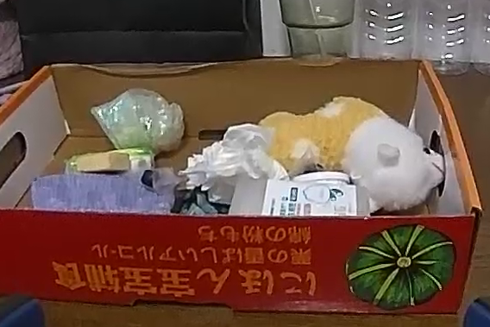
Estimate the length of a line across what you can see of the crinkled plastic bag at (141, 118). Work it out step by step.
Physical size ≈ 7.5 cm
Endpoints: (94, 115), (184, 122)
Size in the image = sqrt((184 - 94)^2 + (122 - 115)^2) = 90 px
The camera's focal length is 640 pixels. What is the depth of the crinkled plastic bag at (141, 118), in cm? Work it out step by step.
Distance from the camera = focal length * physical size / size in the image = 640 * 7.5 / 90 = 53.3 cm
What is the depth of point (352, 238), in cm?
33.3
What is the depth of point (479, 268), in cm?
39.1
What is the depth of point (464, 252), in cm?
33.1
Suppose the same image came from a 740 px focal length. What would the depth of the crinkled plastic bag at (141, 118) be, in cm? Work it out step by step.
Distance from the camera = focal length * physical size / size in the image = 740 * 7.5 / 90 = 61.7 cm
